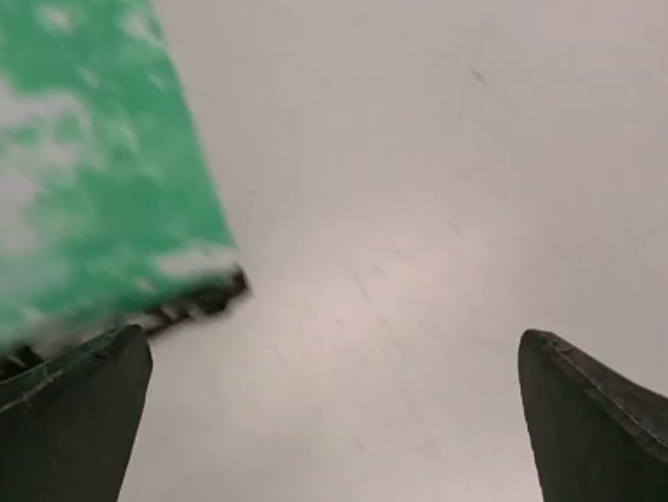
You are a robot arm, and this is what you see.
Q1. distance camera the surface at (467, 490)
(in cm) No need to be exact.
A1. 42 cm, roughly.

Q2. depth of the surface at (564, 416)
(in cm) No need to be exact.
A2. 12 cm.

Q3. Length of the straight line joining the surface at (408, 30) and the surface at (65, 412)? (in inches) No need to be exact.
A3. 16 in

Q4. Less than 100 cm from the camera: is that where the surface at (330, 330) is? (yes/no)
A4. yes

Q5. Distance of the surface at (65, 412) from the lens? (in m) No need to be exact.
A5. I'd say 0.11 m.

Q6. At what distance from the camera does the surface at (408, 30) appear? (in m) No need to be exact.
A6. Roughly 0.48 m from the viewpoint.

